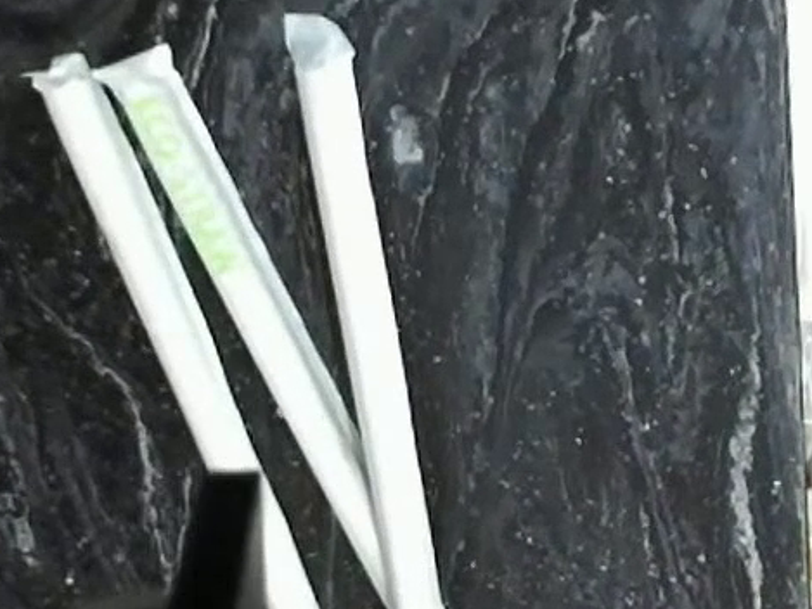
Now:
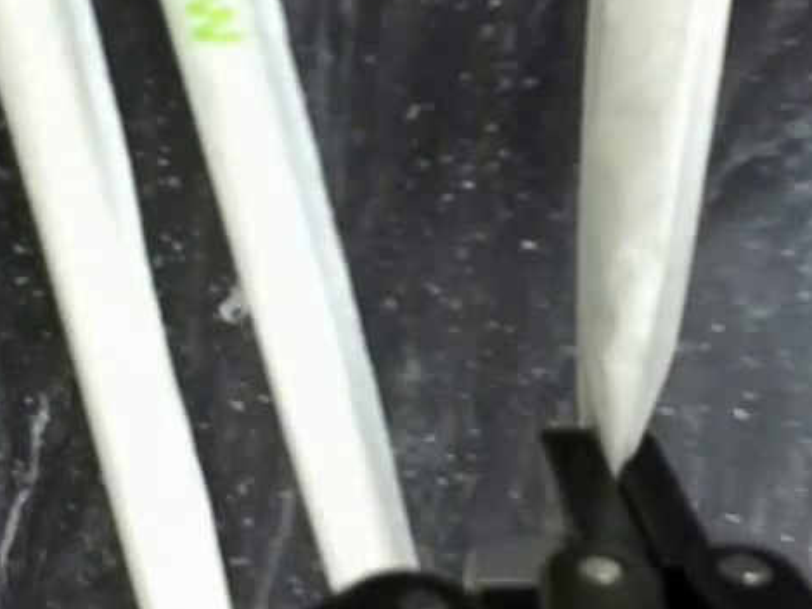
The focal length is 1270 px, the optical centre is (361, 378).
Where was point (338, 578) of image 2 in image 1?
[363, 558]
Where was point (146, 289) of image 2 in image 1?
[232, 406]
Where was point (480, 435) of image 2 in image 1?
[433, 467]
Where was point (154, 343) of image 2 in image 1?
[240, 434]
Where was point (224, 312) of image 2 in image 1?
[278, 412]
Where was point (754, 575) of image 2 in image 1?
on the gripper
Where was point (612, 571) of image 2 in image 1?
on the gripper
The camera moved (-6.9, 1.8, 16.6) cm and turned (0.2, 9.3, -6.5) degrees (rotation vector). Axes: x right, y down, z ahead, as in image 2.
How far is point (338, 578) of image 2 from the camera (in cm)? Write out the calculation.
Same point in image 1: (363, 558)
Lens distortion: small
With the camera's turn undone = (363, 558) rotated by (-0.2, -9.3, 6.5) degrees = (134, 552)
Shift in x = 134 - 338 = -204 px
Pixels from centre = 134 - 361 = -227 px
Depth = (focal length * move right - pixels from centre * move ahead) / shift = (1270 * (-6.9) - (-227) * 16.6) / (-204) = (-8763 - (-3768.2)) / (-204) = -4994.8 / (-204) = 24.5 cm
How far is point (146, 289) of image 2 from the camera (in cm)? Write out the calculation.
Same point in image 1: (232, 406)
Lens distortion: small
With the camera's turn undone = (232, 406) rotated by (-0.2, -9.3, 6.5) degrees = (16, 384)
Shift in x = 16 - 146 = -130 px
Pixels from centre = 16 - 361 = -345 px
Depth = (focal length * move right - pixels from centre * move ahead) / shift = (1270 * (-6.9) - (-345) * 16.6) / (-130) = (-8763 - (-5727)) / (-130) = -3036 / (-130) = 23.4 cm
